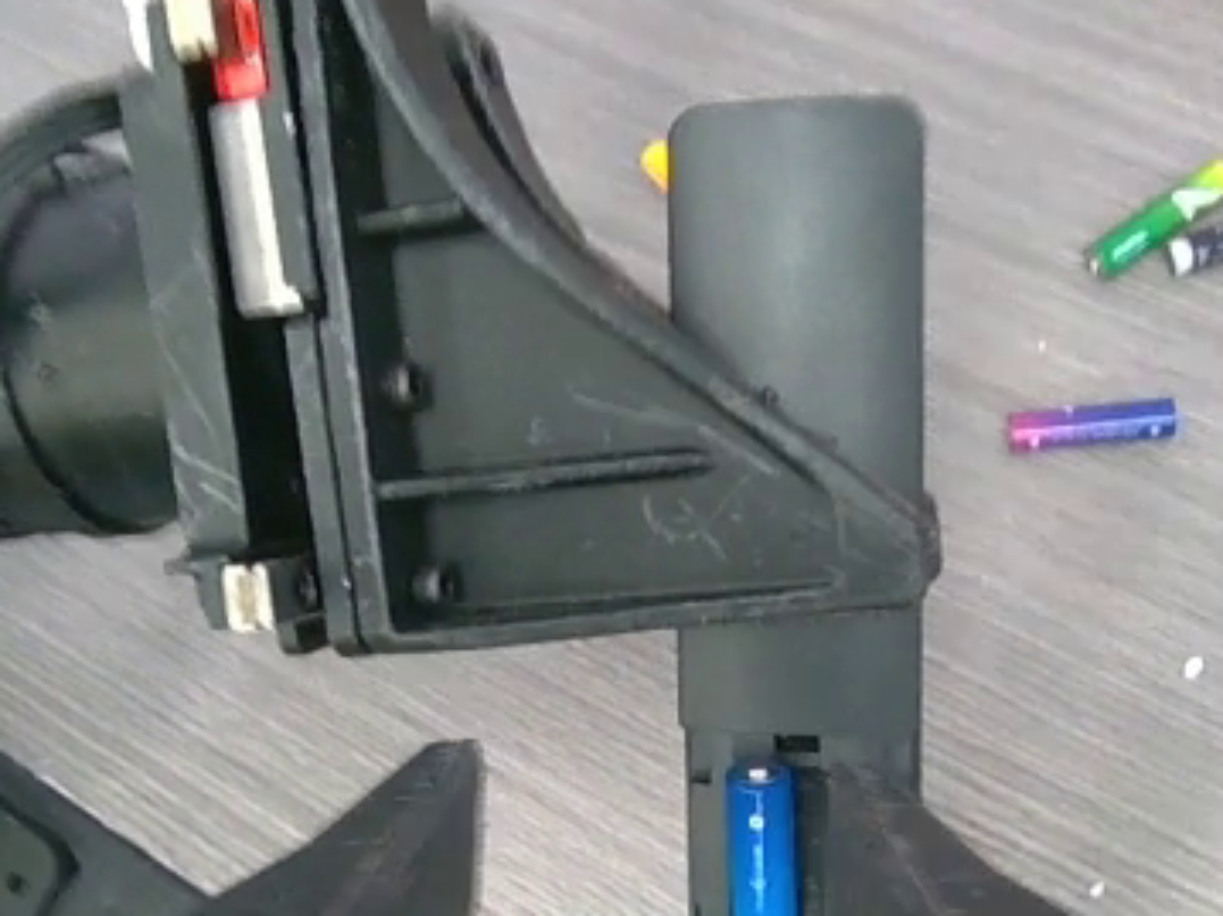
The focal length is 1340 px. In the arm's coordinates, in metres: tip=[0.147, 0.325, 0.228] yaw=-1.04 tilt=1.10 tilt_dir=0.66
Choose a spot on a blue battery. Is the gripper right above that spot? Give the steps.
Blue battery: at (761, 784)
Spot straight below the gripper: (741, 825)
Offset right in the picture ≈ 0.004 m
Offset up in the picture ≈ 0.006 m
Picture right, in the arm's axes = (cos(yaw), sin(yaw)) = (cos(-1.04), sin(-1.04)) = (0.506, -0.862)
Picture up, in the arm's axes = (-sin(yaw), cos(yaw)) = (0.862, 0.506)
Move = offset right × picture right + offset up × picture up = 0.004 × (0.506, -0.862) + 0.006 × (0.862, 0.506) = (0.007, 0.000) m
New position = tip + move = (0.147, 0.325) + (0.007, 0.000) = (0.154, 0.325) m
Length of the move = √(0.007² + 0.000²) = 0.007 m
Lined up (within 0.02 m)? 0.007 < 0.02, so yes
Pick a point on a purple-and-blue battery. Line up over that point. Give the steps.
Purple-and-blue battery: at (1095, 423)
Spot straight below the gripper: (741, 825)
Offset right in the picture ≈ 0.068 m
Offset up in the picture ≈ 0.113 m
Picture right, in the arm's axes = (cos(yaw), sin(yaw)) = (cos(-1.04), sin(-1.04)) = (0.506, -0.862)
Picture up, in the arm's axes = (-sin(yaw), cos(yaw)) = (0.862, 0.506)
Move = offset right × picture right + offset up × picture up = 0.068 × (0.506, -0.862) + 0.113 × (0.862, 0.506) = (0.132, -0.001) m
New position = tip + move = (0.147, 0.325) + (0.132, -0.001) = (0.279, 0.324) m
Length of the move = √(0.132² + (-0.001)²) = 0.132 m
Lined up to begin with (within 0.02 m)? 0.132 ≥ 0.02, so no
